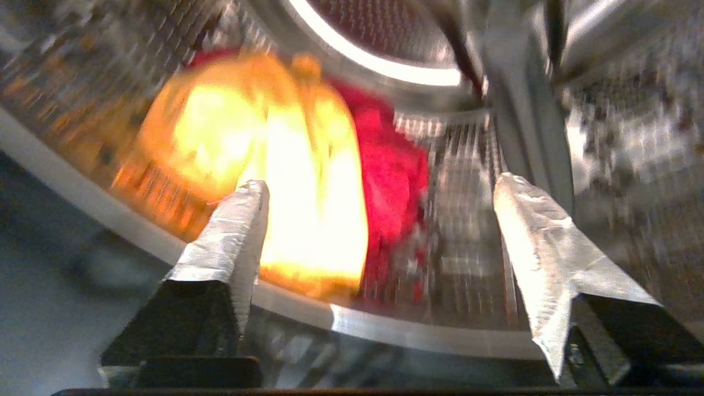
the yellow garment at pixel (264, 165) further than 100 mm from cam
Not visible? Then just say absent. Yes.
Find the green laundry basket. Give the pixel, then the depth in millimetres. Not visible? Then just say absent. absent
